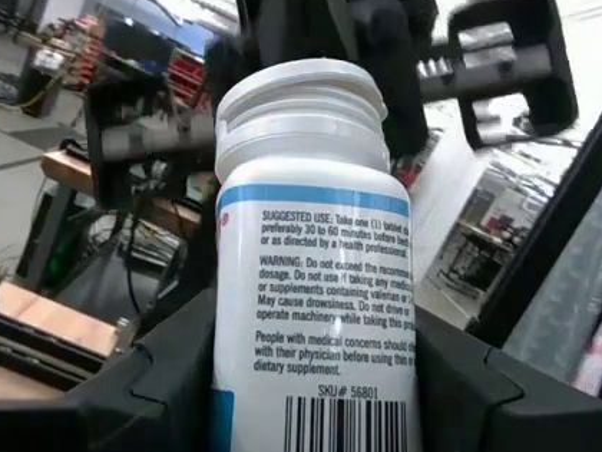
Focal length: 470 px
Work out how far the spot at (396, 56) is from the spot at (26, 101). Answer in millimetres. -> Estimated: 5732 mm.
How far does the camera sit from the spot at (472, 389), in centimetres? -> Somewhere near 6.8 cm.
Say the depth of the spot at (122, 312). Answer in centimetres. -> I'd say 207.2 cm.
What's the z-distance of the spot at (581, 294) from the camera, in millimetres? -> Somewhere near 2527 mm.
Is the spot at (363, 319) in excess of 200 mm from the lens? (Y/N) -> N
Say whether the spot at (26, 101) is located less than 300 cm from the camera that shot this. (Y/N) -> N
